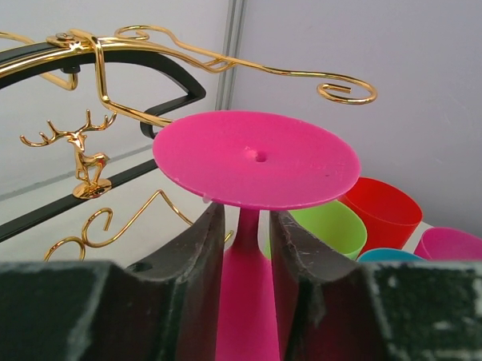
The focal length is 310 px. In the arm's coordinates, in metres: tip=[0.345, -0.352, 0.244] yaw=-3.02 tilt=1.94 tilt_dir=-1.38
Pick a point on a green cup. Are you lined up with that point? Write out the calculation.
Green cup: at (331, 221)
Spot straight below the gripper: (246, 208)
Gap right in the image ≈ 0.097 m
Gap up in the image ≈ 0.117 m (measured parallel to the ground, though from here the point appears below the landing spot)
Image right, in the arm's axes = (cos(yaw), sin(yaw)) = (cos(-3.02), sin(-3.02)) = (-0.993, -0.121)
Image up, in the arm's axes = (-sin(yaw), cos(yaw)) = (0.121, -0.993)
Move = gap right × image right + gap up × image up = 0.097 × (-0.993, -0.121) + 0.117 × (0.121, -0.993) = (-0.082, -0.128) m
Target = tip + move = (0.345, -0.352) + (-0.082, -0.128) = (0.263, -0.480) m
Distance to move = √((-0.082)² + (-0.128)²) = 0.152 m
Lined up (within 0.02 m)? 0.152 ≥ 0.02, so no
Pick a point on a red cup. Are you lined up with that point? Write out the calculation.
Red cup: at (389, 213)
Spot straight below the gripper: (246, 208)
Gap right in the image ≈ 0.175 m
Gap up in the image ≈ 0.155 m
Image right, in the arm's axes = (cos(yaw), sin(yaw)) = (cos(-3.02), sin(-3.02)) = (-0.993, -0.121)
Image up, in the arm's axes = (-sin(yaw), cos(yaw)) = (0.121, -0.993)
Move = gap right × image right + gap up × image up = 0.175 × (-0.993, -0.121) + 0.155 × (0.121, -0.993) = (-0.155, -0.175) m
Target = tip + move = (0.345, -0.352) + (-0.155, -0.175) = (0.190, -0.527) m
Distance to move = √((-0.155)² + (-0.175)²) = 0.234 m
Lined up (within 0.02 m)? 0.234 ≥ 0.02, so no
